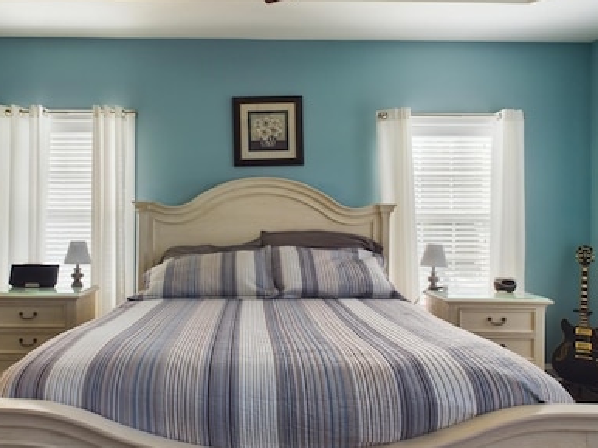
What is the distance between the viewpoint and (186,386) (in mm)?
1379

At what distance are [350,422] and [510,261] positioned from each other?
2.65 m

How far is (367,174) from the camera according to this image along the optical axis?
147 inches

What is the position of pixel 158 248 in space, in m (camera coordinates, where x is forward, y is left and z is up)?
(3.41, 0.99, -0.17)

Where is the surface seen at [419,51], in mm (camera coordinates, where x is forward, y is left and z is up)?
(3788, -867, 1262)

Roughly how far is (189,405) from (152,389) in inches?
4.6

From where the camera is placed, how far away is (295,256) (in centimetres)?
302

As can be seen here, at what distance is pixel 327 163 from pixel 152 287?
5.22ft

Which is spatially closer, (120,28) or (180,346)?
(180,346)

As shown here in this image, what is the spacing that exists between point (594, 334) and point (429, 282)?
3.30 feet

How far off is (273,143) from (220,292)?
1.32 meters

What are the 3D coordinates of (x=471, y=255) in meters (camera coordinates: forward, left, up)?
(3.78, -1.24, -0.23)

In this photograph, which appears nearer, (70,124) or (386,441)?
(386,441)

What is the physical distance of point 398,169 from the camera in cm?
364

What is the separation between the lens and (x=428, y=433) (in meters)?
1.42

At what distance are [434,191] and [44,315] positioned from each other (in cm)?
281

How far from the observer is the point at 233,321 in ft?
6.76

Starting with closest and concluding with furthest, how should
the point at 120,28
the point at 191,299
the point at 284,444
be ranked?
1. the point at 284,444
2. the point at 191,299
3. the point at 120,28

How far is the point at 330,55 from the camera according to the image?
373cm

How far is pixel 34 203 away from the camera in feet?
11.1

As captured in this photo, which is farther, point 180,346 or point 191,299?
point 191,299

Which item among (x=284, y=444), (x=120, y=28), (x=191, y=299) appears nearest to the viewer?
(x=284, y=444)

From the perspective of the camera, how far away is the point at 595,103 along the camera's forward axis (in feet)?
12.6
